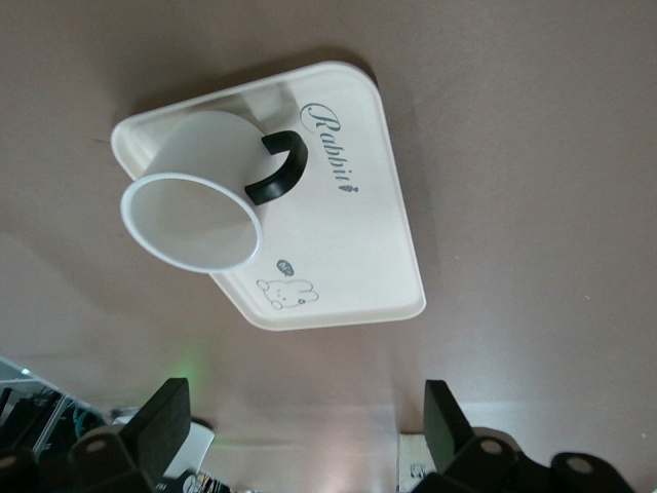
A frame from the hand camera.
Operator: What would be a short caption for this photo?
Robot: White mug with black handle on a rabbit-themed tray
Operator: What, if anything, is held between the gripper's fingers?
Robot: The gripper isn't holding anything; its fingers are open and empty.
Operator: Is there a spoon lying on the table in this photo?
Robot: No, there is no spoon in view.
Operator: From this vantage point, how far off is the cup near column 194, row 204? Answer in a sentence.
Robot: From where the picture was taken, the cup near column 194, row 204 is about 32.5 cm away.
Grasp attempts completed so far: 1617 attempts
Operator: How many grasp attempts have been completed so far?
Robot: 1617 attempts
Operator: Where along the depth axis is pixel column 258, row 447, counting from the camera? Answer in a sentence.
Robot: The range from the camera to pixel column 258, row 447 is 95.4 cm.
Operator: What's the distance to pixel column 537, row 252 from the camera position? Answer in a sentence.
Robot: Relative to the camera, pixel column 537, row 252 sits at a depth of 38.5 cm.
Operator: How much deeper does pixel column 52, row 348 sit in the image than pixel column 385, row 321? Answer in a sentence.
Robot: From the viewpoint, pixel column 52, row 348 is farther than pixel column 385, row 321 by approximately 13.5 cm.
